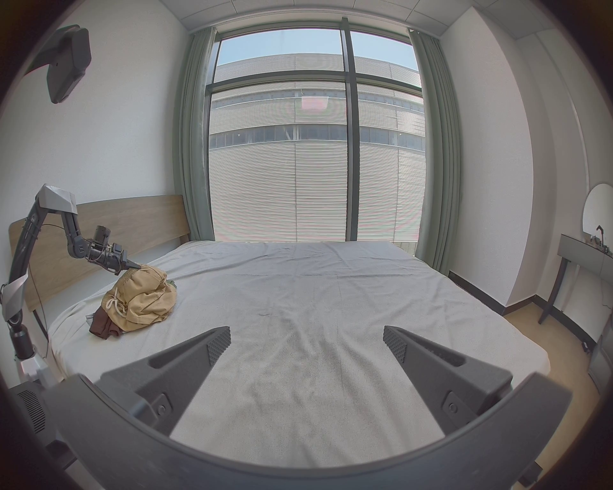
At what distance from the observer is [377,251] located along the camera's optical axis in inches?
46.12

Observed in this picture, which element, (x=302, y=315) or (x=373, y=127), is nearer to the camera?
(x=302, y=315)

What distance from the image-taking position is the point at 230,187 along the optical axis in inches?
58.26

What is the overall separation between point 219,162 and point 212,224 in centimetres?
63.3

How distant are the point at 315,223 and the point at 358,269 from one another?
0.790m

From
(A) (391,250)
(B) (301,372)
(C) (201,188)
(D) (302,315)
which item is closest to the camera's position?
(B) (301,372)

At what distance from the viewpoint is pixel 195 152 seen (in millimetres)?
1209

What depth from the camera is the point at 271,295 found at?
25.58 inches

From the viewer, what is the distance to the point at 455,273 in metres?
1.295

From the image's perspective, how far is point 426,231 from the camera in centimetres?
133.7

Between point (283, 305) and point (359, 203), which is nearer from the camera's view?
point (283, 305)

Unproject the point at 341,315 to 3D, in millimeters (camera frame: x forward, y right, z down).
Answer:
(527, 118, 238)

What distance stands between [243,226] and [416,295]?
1497mm

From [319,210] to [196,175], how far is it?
1.201 m

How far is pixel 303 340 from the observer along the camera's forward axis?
1.388 ft

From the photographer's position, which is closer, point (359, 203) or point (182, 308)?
point (182, 308)

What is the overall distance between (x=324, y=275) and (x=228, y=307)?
47.0cm

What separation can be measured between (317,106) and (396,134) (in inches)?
31.40

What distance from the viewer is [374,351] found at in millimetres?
367

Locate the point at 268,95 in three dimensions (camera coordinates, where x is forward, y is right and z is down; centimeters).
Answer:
(126.8, -36.8, -147.8)

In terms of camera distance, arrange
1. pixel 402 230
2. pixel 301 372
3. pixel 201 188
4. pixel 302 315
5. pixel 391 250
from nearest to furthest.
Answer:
1. pixel 301 372
2. pixel 302 315
3. pixel 391 250
4. pixel 201 188
5. pixel 402 230

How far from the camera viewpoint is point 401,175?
4.470 ft

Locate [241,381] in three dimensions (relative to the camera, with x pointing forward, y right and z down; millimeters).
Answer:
(300, -150, 315)
